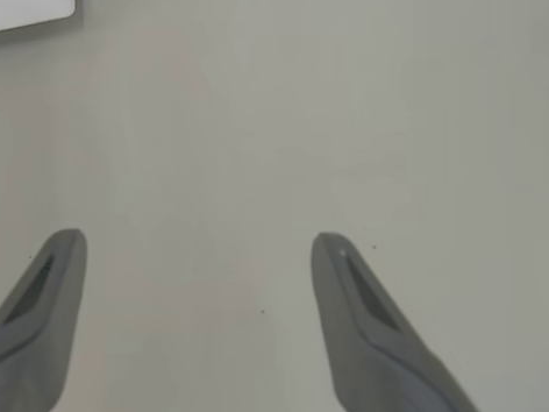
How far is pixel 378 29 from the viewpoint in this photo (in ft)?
1.053

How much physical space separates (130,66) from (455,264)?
0.646 ft

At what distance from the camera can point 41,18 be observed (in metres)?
0.308

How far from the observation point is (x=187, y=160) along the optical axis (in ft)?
0.987

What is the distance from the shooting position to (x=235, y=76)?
315mm

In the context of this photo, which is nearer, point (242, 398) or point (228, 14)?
point (242, 398)

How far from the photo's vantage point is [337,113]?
12.07 inches

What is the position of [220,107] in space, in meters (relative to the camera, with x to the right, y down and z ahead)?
(-0.030, -0.053, 0.310)

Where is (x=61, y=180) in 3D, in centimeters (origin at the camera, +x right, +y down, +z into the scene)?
(-11.5, -1.3, 30.0)

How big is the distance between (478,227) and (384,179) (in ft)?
0.153

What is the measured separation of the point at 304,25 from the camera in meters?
0.323

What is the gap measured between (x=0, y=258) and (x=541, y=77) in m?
0.292

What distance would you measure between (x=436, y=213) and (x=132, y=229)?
0.148m

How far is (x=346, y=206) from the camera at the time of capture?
292mm

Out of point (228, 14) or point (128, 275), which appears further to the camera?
point (228, 14)

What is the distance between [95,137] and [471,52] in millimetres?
204

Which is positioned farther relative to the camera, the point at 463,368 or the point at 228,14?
the point at 228,14

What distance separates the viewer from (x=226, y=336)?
0.275 m

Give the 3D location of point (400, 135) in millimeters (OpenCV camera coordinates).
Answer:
(62, -36, 302)

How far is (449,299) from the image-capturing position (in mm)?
279

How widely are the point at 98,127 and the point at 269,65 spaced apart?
3.96 inches
